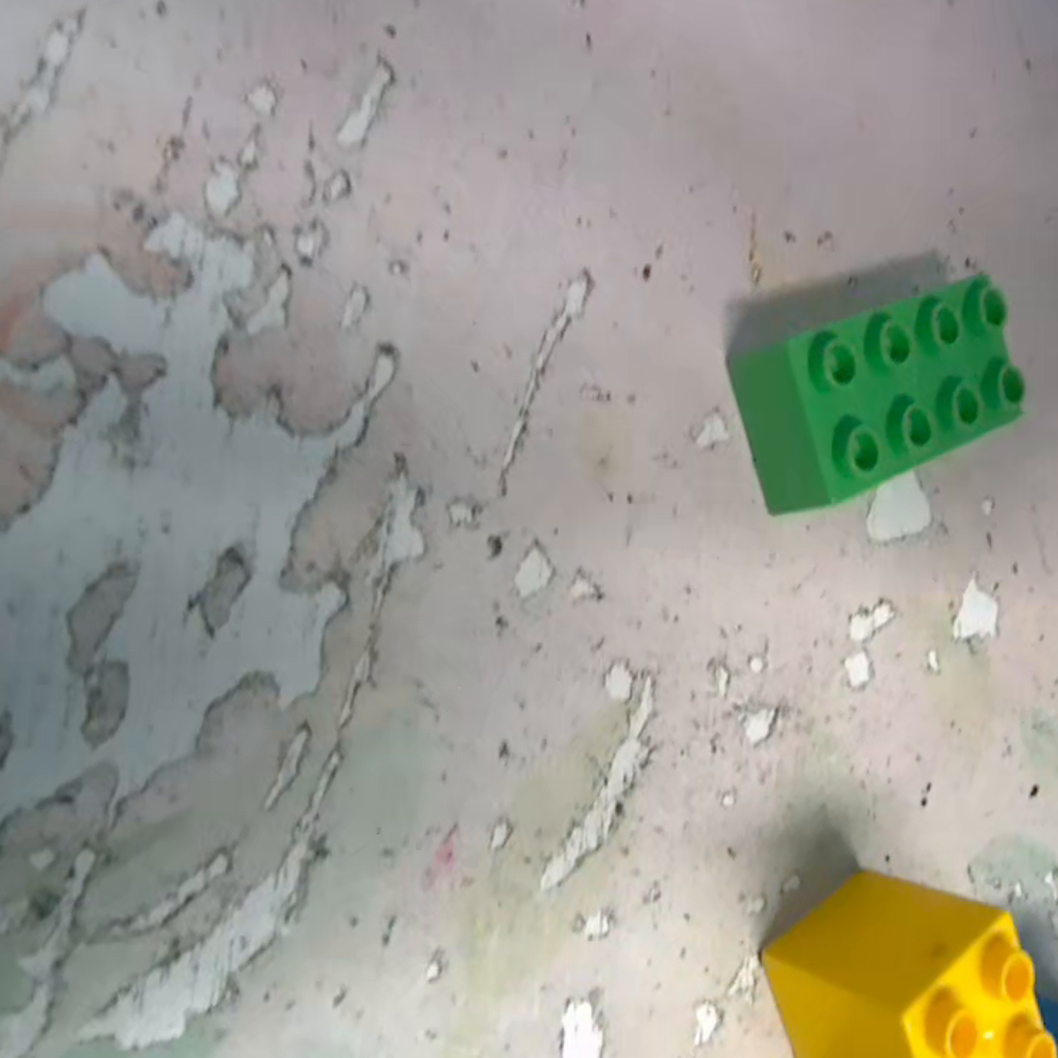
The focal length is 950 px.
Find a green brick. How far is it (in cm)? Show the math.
Position in the image: (899, 380)
Endpoints: (856, 316), (908, 468)
Apparent size = √((908 - 856)² + (468 - 316)²) = 161 px
Real size ≈ 3.0 cm
Distance from the camera = focal length × real size / apparent size = 950 × 3.0 / 161 = 17.7 cm
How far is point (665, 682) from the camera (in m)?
0.182
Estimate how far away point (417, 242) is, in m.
0.159
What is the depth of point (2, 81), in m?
0.129
